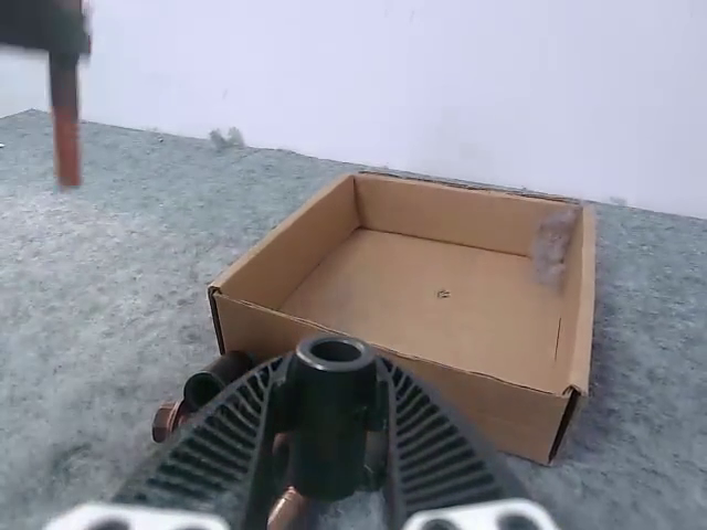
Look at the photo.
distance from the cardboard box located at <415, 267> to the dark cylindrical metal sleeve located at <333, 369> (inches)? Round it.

8

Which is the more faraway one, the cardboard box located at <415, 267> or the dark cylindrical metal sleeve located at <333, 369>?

cardboard box

